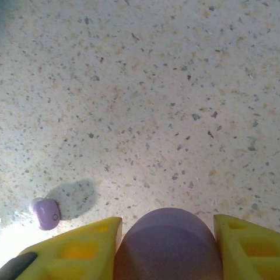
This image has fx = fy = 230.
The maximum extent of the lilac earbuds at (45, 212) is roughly 2.3 cm.
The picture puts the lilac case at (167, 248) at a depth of 7.6 cm.
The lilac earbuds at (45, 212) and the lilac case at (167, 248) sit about 11.2 cm from each other.
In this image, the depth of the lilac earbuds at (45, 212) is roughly 15.3 cm.
